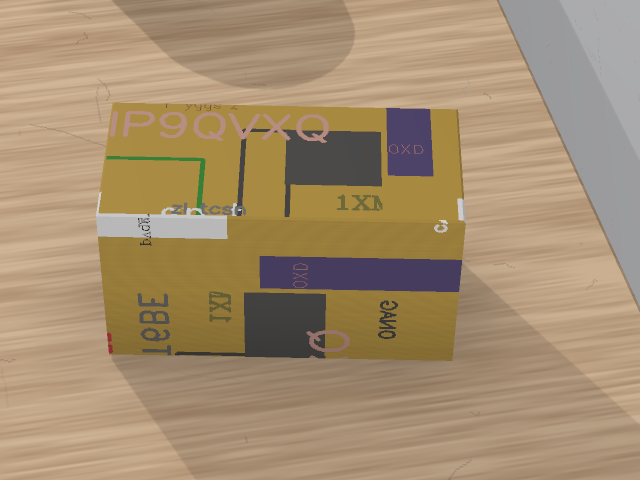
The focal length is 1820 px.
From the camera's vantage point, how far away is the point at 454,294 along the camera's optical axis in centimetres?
65.1

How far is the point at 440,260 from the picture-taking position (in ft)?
2.097

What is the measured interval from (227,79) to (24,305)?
0.156 m

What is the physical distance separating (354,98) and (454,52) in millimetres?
56

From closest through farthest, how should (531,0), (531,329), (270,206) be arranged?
1. (270,206)
2. (531,329)
3. (531,0)

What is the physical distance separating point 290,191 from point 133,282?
0.066 m

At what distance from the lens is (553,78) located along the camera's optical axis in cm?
93.2

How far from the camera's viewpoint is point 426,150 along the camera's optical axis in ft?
2.142

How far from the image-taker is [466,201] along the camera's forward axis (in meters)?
0.739

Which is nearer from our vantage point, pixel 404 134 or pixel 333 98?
pixel 404 134

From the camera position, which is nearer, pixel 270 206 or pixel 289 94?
pixel 270 206

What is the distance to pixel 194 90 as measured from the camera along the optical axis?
78.8 cm

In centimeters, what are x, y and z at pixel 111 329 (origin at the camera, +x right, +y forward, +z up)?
(-7.6, 66.5, -3.3)

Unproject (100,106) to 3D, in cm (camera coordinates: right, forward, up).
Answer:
(-9.4, 77.9, 5.7)

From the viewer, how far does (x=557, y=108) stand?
932 millimetres

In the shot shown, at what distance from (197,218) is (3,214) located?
0.133 m

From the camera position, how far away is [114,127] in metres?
0.659
